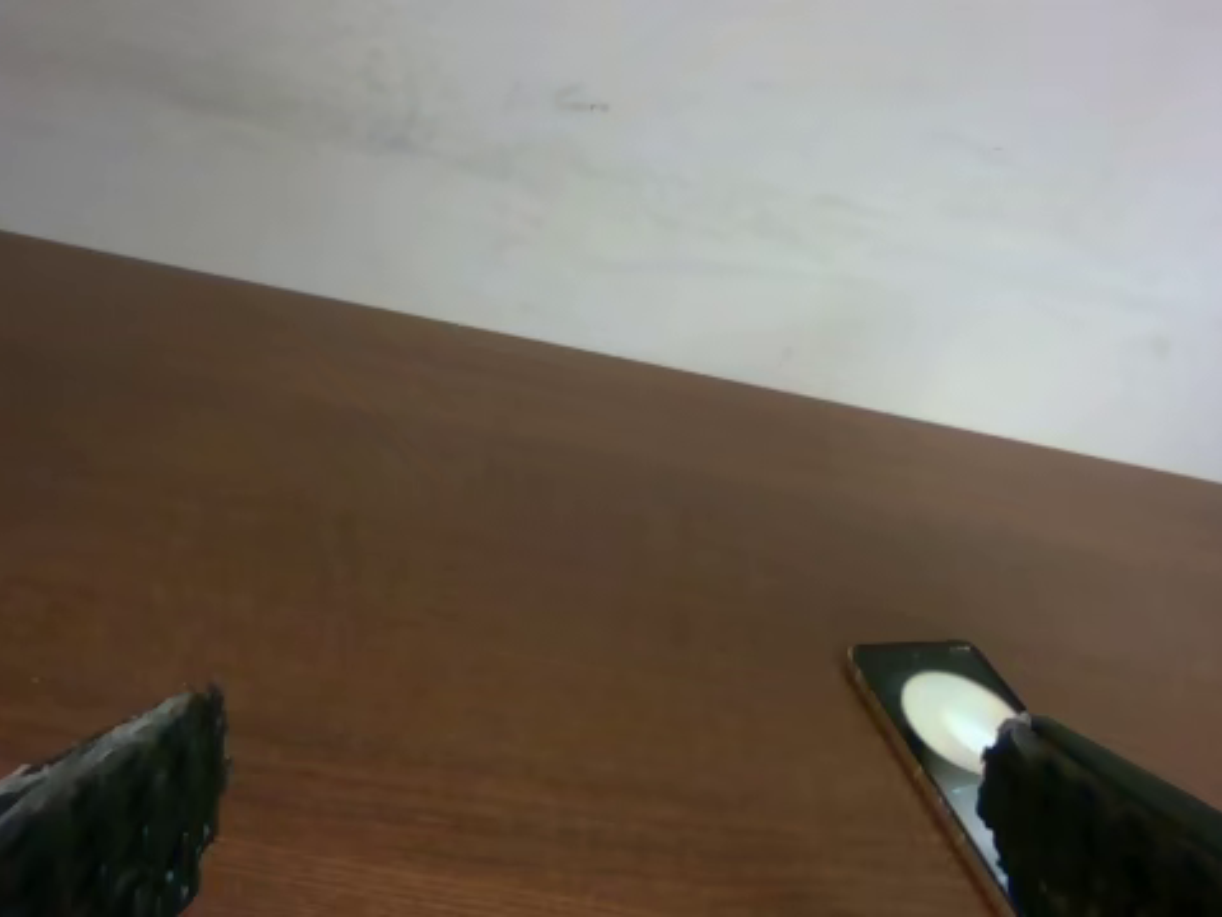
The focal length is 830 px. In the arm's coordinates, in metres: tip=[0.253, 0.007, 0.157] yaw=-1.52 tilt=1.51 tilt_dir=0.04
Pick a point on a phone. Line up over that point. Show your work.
Phone: pixel (940, 709)
Spot straight below the gripper: below the picture
Offset right in the picture ≈ 0.172 m
Offset up in the picture ≈ 0.190 m
Picture right, in the arm's axes = (cos(yaw), sin(yaw)) = (cos(-1.52), sin(-1.52)) = (0.051, -0.999)
Picture up, in the arm's axes = (-sin(yaw), cos(yaw)) = (0.999, 0.051)
Move = offset right × picture right + offset up × picture up = 0.172 × (0.051, -0.999) + 0.190 × (0.999, 0.051) = (0.199, -0.162) m
New position = tip + move = (0.253, 0.007) + (0.199, -0.162) = (0.452, -0.155) m
Distance to move = √(0.199² + (-0.162)²) = 0.257 m
Lined up to begin with (within 0.02 m)? 0.257 ≥ 0.02, so no
